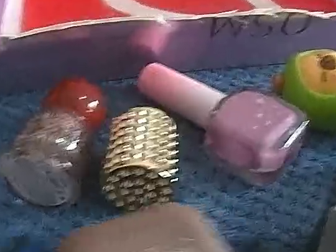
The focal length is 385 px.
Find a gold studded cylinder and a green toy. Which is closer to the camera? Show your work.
Gold studded cylinder: pixel (140, 160), depth ≈ 12.4 cm
Green toy: pixel (324, 88), depth ≈ 15.1 cm
Depths: 12.4 < 15.1
Answer: gold studded cylinder
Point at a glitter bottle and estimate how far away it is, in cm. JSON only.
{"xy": [53, 154], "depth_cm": 12.5}
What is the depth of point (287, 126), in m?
0.145
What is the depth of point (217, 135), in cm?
14.7
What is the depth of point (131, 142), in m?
0.131
